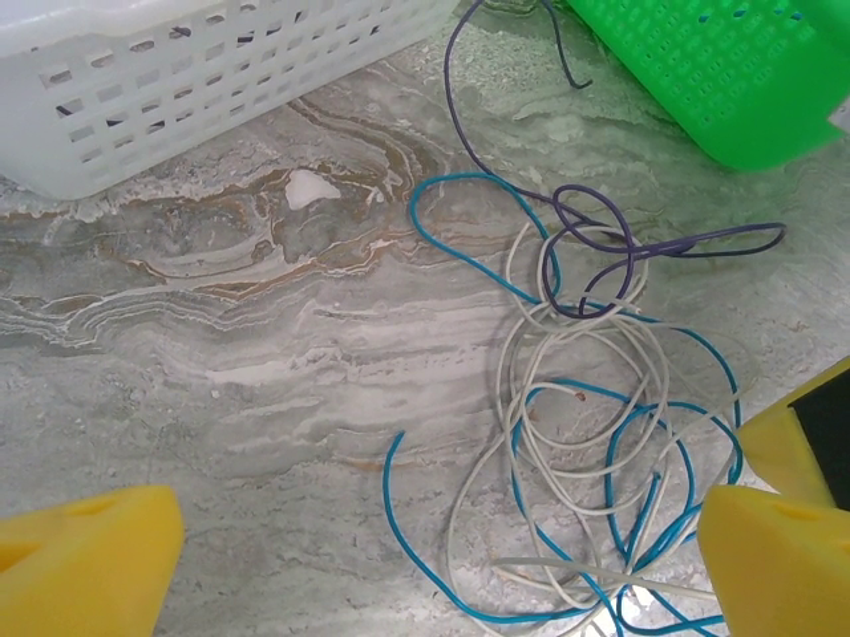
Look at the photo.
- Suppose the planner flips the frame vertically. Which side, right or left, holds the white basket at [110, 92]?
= left
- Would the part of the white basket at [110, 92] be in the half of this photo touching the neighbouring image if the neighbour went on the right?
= no
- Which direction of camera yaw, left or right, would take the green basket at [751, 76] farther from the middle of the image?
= left
